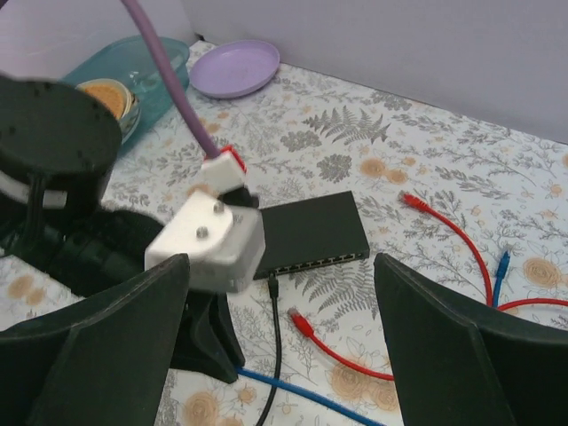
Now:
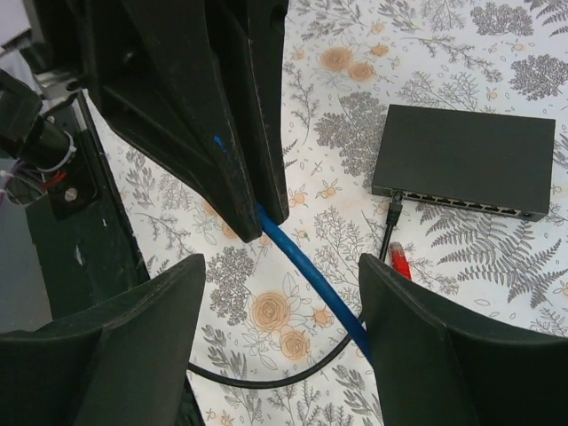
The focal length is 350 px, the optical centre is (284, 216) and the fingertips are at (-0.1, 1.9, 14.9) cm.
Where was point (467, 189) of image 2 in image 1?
[316, 251]
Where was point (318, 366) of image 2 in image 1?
out of view
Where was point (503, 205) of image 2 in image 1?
[343, 253]
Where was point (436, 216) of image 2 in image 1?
[305, 279]
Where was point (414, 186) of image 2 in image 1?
[280, 262]
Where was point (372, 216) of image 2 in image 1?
[259, 296]
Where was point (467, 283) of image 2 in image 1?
[342, 318]
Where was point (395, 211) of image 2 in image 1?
[273, 286]
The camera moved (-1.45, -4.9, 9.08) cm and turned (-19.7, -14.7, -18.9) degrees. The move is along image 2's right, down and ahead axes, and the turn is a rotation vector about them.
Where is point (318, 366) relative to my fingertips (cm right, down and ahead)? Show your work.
Same point in image 1: out of view, so can't triangulate
Depth ~ 30.6 cm
Right of the camera = (x - centre x) * depth / focal length = (318 - 284) * 30.6 / 350 = 3.0 cm
Down from the camera = (y - centre y) * depth / focal length = (366 - 216) * 30.6 / 350 = 13.1 cm
Offset = (right, down, depth) - fingertips = (3.0, 13.1, 30.6) - (-0.1, 1.9, 14.9) = (3.1, 11.2, 15.7) cm
If I closed now, would that point be between the fingertips? no
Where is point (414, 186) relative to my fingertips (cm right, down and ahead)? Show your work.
Same point in image 1: (280, 262)
Lens distortion: small
Without the rotation = (280, 262) rotated by (19.7, 14.7, 18.9) degrees = (376, 153)
Disparity in x = 376 - 414 = -38 px
Pixels from centre = 376 - 284 = 92 px
Depth = (focal length * move right - pixels from centre * move ahead) / disparity = (350 * (-1.45) - 92 * 9.08) / (-38) = (-507.5 - 835.36) / (-38) = -1342.86 / (-38) = 35.3 cm
Right of the camera = (x - centre x) * depth / focal length = (414 - 284) * 35.3 / 350 = 13.1 cm
Down from the camera = (y - centre y) * depth / focal length = (186 - 216) * 35.3 / 350 = -3.0 cm
Offset = (right, down, depth) - fingertips = (13.1, -3.0, 35.3) - (-0.1, 1.9, 14.9) = (13.2, -4.9, 20.4) cm
If I closed now, would that point be between the fingertips? no
